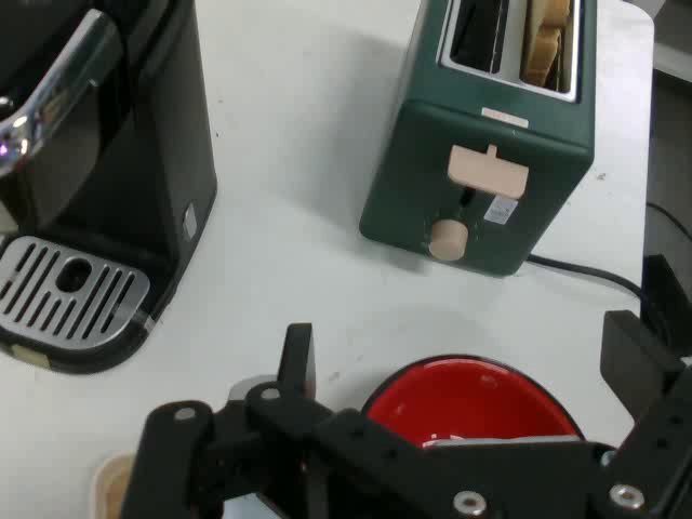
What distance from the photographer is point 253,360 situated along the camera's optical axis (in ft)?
1.534

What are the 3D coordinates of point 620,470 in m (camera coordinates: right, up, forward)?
(0.041, -0.032, 0.099)

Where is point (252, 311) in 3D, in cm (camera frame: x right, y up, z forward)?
(-7.0, -4.0, 48.7)

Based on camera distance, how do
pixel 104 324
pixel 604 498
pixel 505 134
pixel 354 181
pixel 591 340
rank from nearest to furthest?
pixel 604 498 → pixel 505 134 → pixel 104 324 → pixel 591 340 → pixel 354 181

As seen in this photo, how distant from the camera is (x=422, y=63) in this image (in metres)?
0.425

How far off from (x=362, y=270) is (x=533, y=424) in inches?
6.75

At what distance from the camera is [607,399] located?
499 mm

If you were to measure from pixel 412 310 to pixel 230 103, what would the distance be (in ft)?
0.828

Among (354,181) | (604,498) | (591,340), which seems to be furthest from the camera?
(354,181)

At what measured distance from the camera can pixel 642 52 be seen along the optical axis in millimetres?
737

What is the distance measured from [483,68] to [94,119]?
0.990 ft

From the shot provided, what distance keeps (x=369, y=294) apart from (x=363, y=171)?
0.124 metres

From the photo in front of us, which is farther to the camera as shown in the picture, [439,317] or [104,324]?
[439,317]

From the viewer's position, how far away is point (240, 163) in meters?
0.557

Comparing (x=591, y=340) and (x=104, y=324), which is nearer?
(x=104, y=324)

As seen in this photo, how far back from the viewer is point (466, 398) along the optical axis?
0.449 m

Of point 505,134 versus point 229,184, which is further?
point 229,184

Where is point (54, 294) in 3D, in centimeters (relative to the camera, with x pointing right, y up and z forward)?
(-19.9, -2.5, 45.0)

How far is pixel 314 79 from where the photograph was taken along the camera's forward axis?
0.625 metres

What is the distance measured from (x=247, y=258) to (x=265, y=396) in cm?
38.0

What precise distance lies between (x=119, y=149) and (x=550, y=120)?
10.32 inches

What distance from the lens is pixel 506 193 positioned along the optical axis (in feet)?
1.310

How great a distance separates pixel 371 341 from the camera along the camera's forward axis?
1.610ft
